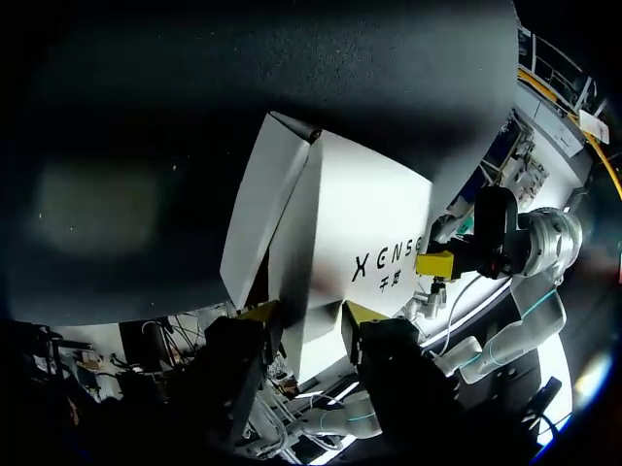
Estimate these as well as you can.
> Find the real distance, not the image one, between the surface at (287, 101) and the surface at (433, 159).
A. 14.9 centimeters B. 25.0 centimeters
B
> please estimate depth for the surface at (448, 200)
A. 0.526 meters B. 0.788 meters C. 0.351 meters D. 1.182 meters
A
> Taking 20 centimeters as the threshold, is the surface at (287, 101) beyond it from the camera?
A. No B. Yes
A
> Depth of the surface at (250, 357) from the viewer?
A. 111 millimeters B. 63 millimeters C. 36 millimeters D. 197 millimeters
B
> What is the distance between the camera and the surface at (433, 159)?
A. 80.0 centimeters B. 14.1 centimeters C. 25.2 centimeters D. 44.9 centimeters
C
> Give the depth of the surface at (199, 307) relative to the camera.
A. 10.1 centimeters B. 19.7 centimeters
B
